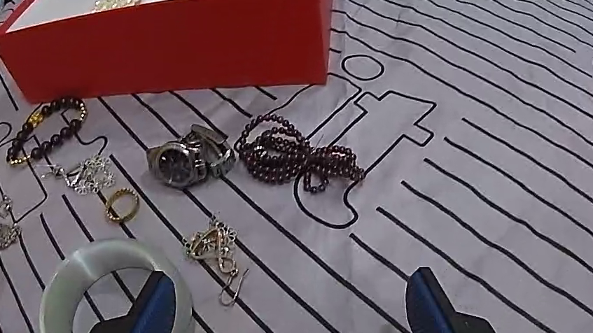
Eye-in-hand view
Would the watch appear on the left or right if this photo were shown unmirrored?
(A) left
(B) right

(A)

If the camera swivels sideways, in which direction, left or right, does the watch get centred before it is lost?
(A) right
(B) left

(B)

